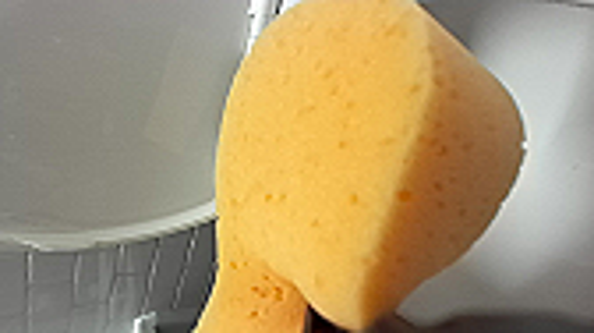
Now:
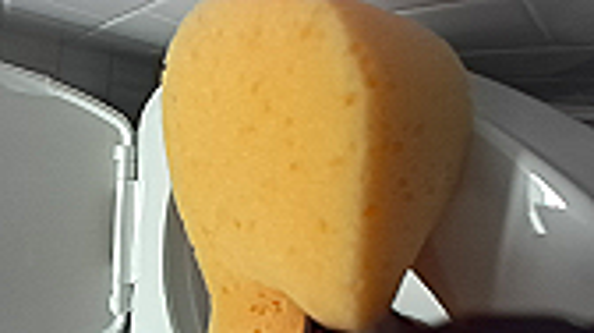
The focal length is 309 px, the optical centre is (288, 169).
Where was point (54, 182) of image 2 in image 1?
[178, 25]
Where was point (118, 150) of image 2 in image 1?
[254, 2]
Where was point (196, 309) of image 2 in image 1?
hidden
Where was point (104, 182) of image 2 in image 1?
[228, 38]
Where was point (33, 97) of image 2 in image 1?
out of view
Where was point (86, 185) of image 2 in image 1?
[210, 38]
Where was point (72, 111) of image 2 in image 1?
out of view
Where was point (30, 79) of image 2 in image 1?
out of view
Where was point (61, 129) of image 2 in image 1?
out of view
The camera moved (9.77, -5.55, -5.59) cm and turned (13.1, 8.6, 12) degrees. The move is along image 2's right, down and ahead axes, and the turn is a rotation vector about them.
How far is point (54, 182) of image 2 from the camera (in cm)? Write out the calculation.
Same point in image 1: (178, 25)
Lens distortion: small
With the camera's turn undone = (178, 25) rotated by (-13.1, -8.6, -12) degrees = (111, 127)
Shift in x = 111 - 54 = 57 px
Pixels from centre = 111 - 288 = -177 px
Depth = (focal length * move right - pixels from centre * move ahead) / shift = (309 * 9.77 - (-177) * (-5.59)) / 57 = (3018.93 - 989.43) / 57 = 2029.5 / 57 = 35.6 cm
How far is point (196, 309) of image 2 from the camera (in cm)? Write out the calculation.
Same point in image 1: hidden, so can't triangulate
Estimated depth ≈ 35.9 cm
